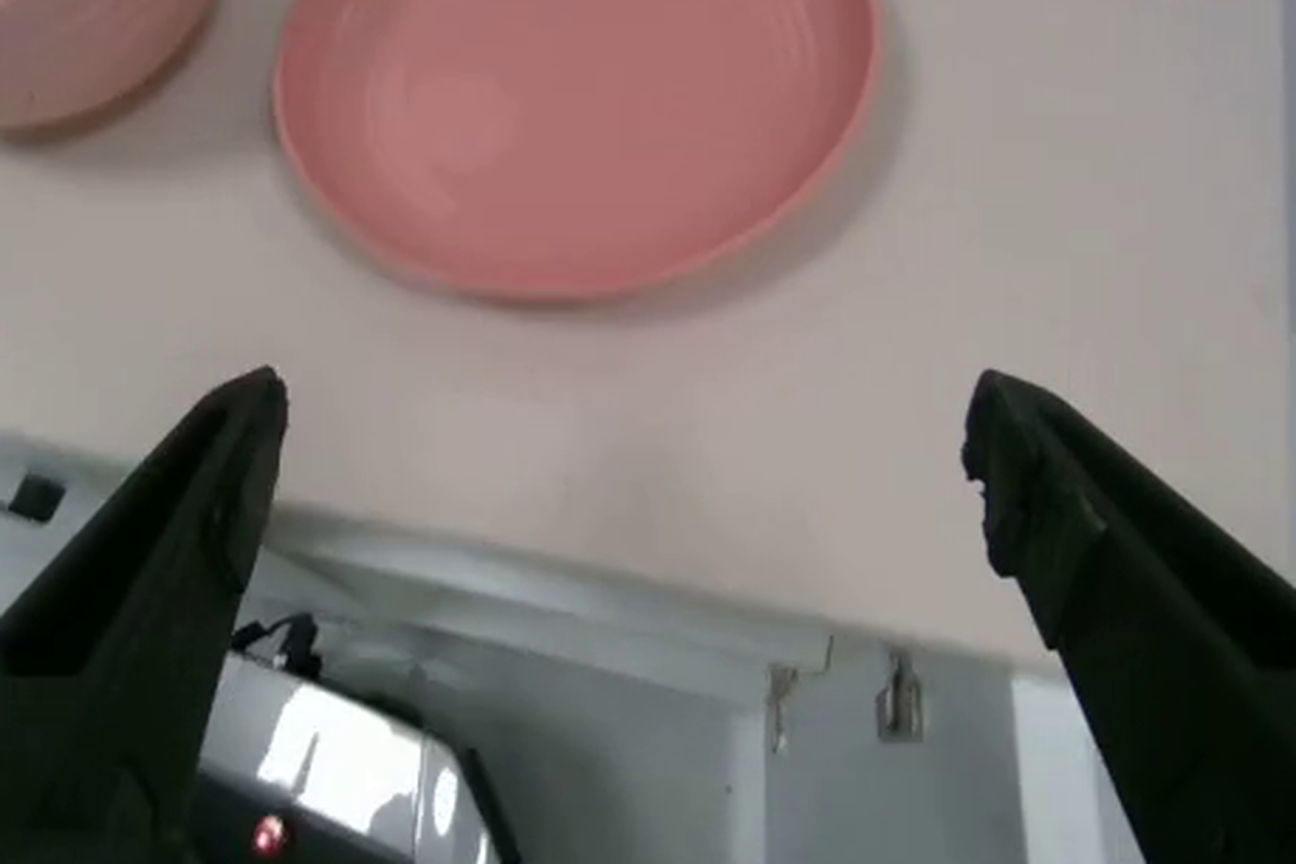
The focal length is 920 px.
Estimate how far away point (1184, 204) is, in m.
0.237
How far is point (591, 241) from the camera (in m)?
0.259
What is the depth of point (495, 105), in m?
0.280
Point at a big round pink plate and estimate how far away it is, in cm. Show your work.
Location: (577, 86)
Edge pixels: (278, 105), (868, 105)
Span in the image = 868 − 278 = 590 px
Real span ≈ 16.6 cm
Distance from the camera = focal length × real span / span in the image = 920 × 16.6 / 590 = 25.9 cm
